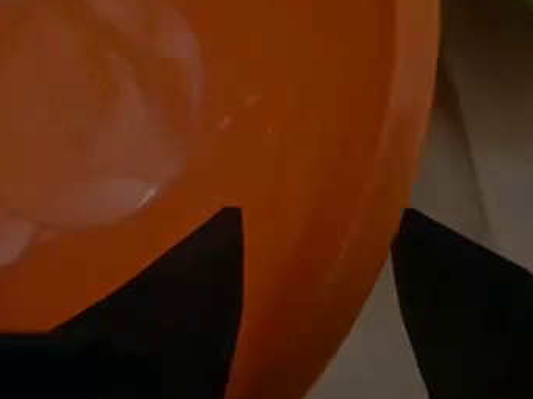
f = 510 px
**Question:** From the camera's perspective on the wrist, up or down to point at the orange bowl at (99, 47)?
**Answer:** Nudge it up.

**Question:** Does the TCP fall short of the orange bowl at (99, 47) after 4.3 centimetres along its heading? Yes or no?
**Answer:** yes

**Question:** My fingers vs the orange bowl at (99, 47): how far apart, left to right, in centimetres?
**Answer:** That's 6.2 centimetres left.

